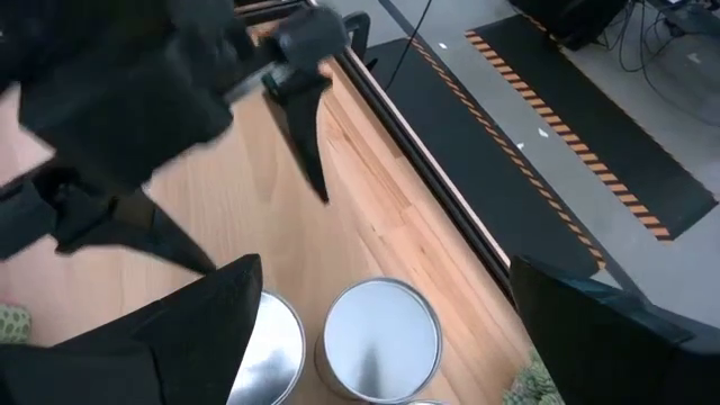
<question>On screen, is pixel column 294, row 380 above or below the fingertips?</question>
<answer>Below</answer>
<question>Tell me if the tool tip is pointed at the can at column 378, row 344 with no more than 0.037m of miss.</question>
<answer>No</answer>
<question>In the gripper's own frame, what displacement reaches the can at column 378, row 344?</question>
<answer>0.001m to the right / 0.088m down / 0.067m forward</answer>
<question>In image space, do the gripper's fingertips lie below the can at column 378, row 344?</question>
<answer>No</answer>
